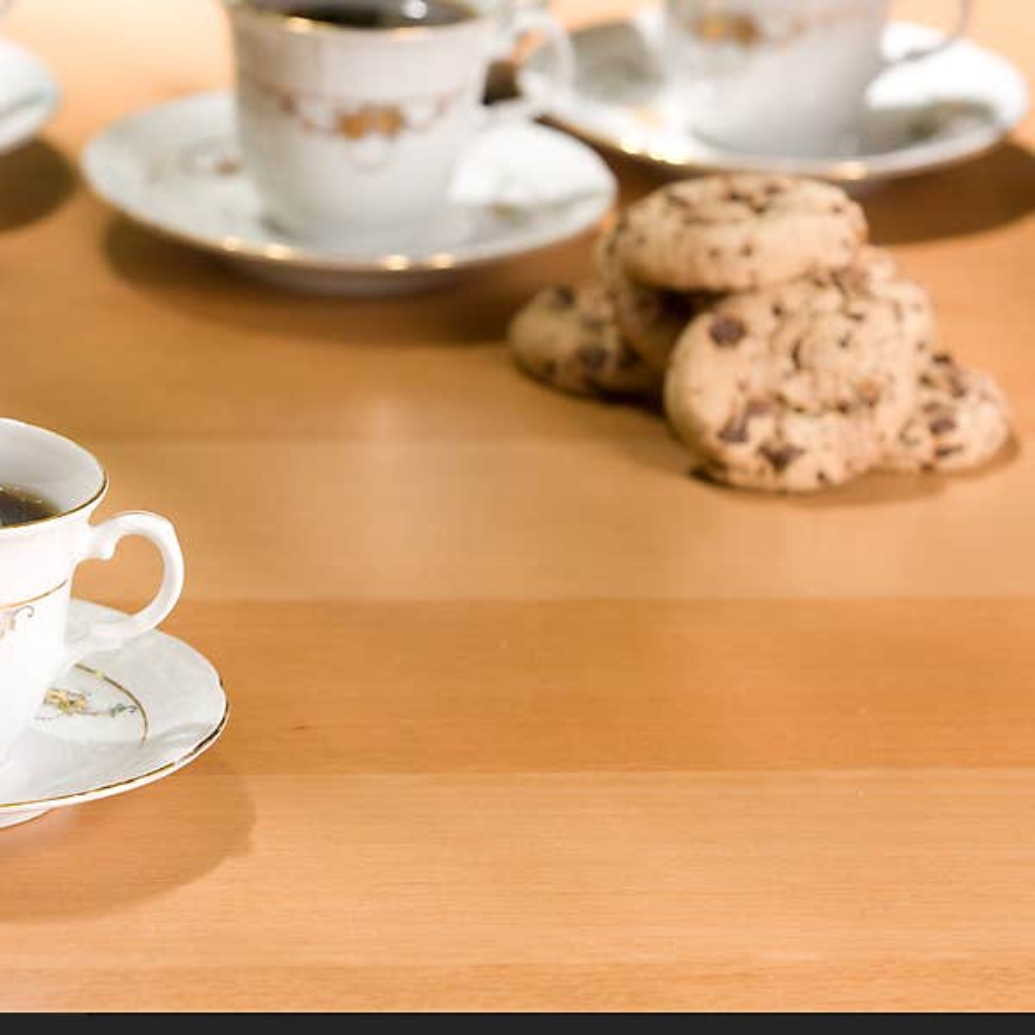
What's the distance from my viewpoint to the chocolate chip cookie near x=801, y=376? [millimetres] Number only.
887

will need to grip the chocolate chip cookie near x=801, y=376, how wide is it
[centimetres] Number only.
7.4

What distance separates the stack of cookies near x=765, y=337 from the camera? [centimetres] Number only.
88.9

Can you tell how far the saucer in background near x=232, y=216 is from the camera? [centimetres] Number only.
103.0

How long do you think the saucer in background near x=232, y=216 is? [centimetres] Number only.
16.2

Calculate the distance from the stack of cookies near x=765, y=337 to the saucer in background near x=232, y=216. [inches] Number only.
8.1

